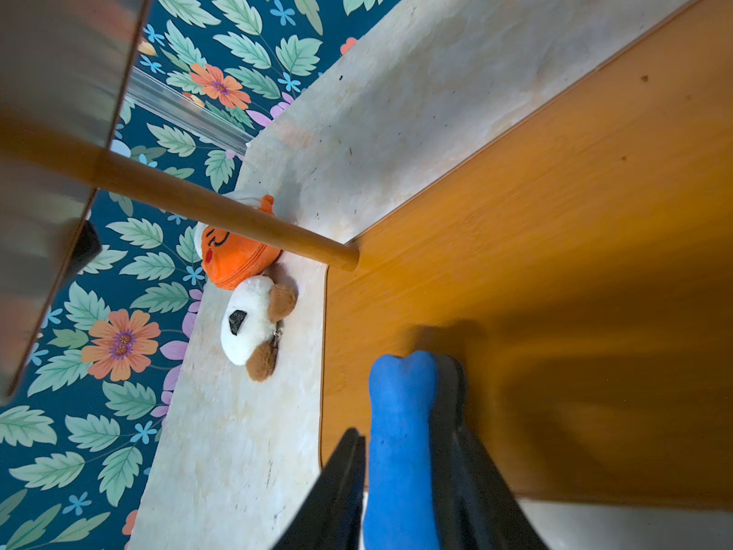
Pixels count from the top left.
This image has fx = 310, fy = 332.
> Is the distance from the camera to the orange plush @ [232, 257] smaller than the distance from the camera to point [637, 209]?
No
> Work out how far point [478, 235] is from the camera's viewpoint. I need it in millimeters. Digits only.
137
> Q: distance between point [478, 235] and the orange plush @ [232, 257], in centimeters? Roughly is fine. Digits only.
24
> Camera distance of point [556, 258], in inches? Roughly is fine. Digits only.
4
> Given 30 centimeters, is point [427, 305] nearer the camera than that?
Yes
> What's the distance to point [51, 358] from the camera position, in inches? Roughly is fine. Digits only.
20
